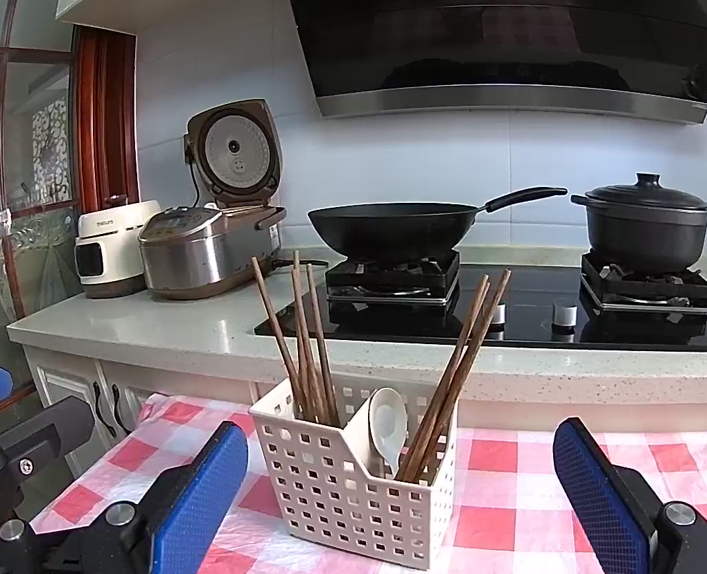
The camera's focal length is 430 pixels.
Which one is more distant from the lens: the surface at x=203, y=203 or the cream perforated utensil basket at x=353, y=497? Use a full sentence.
Of the surface at x=203, y=203 and the cream perforated utensil basket at x=353, y=497, the more remote from the camera is the surface at x=203, y=203.
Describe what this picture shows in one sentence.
A gripper's view of a kitchen, with a utensil basket on a covered table in front of a counter that has a rice cooker with its lid up and a stove with a pan and a pot on it.
Please tell me the depth of the surface at x=114, y=527 as seen from the camera. Use a full sentence.
The distance between the lens and the surface at x=114, y=527 is 6.9 cm.
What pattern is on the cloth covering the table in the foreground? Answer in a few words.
Red and white checks
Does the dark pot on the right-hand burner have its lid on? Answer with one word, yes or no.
Yes
Where along the depth axis is the white spoon at x=388, y=424, counting from the camera? Use a full sentence.
Looking through the camera, the white spoon at x=388, y=424 is about 34.8 cm away.
